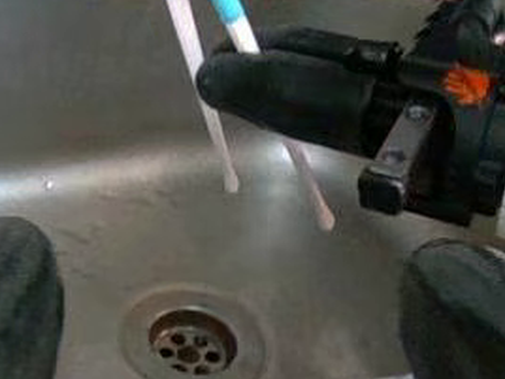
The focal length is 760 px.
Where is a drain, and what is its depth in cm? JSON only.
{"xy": [191, 340], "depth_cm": 43.7}
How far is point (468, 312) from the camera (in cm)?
8.8
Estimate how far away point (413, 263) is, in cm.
10.5
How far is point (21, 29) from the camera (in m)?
0.418
